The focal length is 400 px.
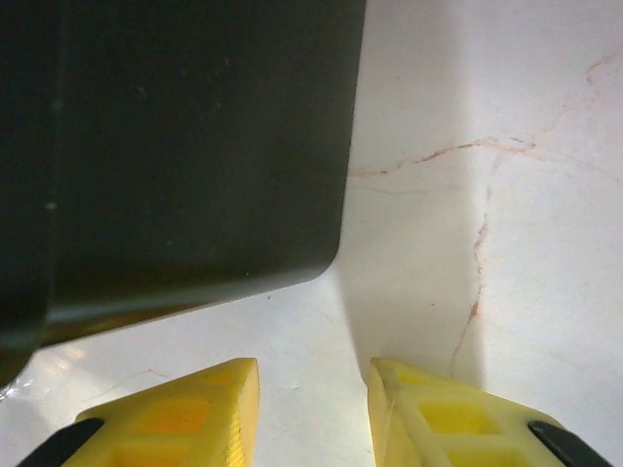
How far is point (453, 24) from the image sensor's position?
0.277 ft

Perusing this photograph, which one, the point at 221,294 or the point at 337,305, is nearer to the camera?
the point at 221,294

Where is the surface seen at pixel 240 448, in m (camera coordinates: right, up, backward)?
(-0.013, -0.040, -0.074)

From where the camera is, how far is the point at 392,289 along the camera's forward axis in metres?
0.092

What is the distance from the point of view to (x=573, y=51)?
2.94 inches

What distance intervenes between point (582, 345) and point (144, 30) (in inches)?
3.47

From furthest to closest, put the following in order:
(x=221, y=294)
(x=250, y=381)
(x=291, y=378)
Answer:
(x=291, y=378)
(x=250, y=381)
(x=221, y=294)

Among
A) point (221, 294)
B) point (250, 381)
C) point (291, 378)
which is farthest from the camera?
point (291, 378)

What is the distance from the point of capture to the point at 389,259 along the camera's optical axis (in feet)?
0.302

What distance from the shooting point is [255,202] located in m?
0.064

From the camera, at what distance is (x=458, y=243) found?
85mm

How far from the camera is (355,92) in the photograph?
0.094 meters

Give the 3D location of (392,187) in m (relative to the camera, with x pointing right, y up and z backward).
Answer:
(0.019, 0.010, -0.091)

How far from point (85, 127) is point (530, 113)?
78mm

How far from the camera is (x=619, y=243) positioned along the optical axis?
72mm

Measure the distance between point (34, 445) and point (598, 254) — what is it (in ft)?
0.679

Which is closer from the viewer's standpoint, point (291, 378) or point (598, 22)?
point (598, 22)

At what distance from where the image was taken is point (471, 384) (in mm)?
84

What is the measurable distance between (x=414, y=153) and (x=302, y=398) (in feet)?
0.222

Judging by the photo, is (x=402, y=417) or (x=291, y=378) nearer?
(x=402, y=417)

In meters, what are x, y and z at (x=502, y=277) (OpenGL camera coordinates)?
(0.039, -0.009, -0.081)

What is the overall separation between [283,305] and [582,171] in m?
0.073

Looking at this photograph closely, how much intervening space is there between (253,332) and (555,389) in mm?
72
